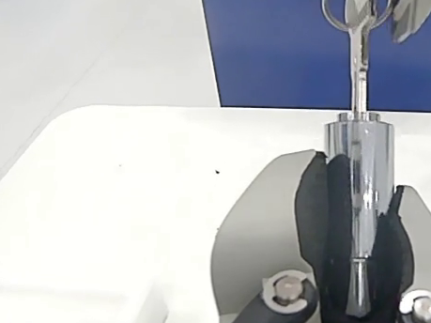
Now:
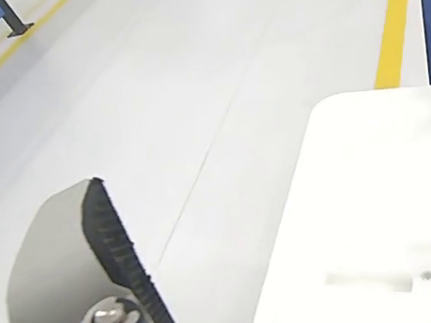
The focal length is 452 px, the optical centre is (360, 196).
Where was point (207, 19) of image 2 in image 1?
[39, 34]
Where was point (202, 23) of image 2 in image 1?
[31, 38]
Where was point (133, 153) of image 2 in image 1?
out of view
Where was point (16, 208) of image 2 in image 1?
out of view
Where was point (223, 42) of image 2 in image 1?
[50, 61]
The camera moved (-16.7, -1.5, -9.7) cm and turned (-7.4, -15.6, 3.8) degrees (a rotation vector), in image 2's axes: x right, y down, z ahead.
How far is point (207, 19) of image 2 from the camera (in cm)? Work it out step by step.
Match in image 1: (39, 34)
Lens distortion: too large to triangulate
Depth by eye ~ 245.4 cm
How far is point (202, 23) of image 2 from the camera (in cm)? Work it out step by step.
Match in image 1: (31, 38)
Lens distortion: too large to triangulate
Depth by eye ~ 243.8 cm
